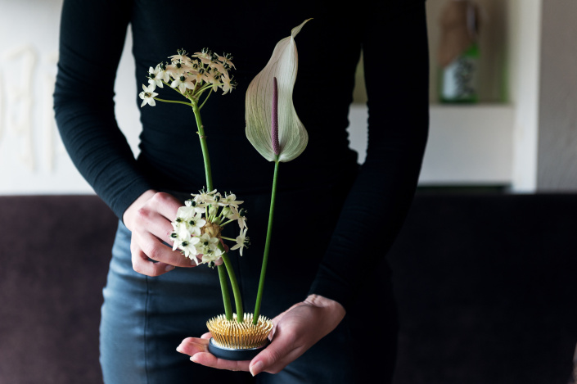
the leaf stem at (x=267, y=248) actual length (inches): 7.2
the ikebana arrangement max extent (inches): 12.7
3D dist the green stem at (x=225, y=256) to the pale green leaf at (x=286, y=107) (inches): 6.8
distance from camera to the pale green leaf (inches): 34.9
